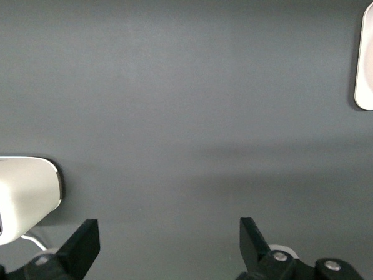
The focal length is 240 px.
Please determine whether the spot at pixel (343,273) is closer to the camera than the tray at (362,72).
Yes.
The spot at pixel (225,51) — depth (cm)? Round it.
51 centimeters.
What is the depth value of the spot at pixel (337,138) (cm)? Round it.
55 centimeters.
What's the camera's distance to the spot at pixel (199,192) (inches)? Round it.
23 inches.
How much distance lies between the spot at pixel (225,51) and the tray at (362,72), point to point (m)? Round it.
0.30 meters.
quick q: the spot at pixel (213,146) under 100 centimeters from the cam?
Yes.
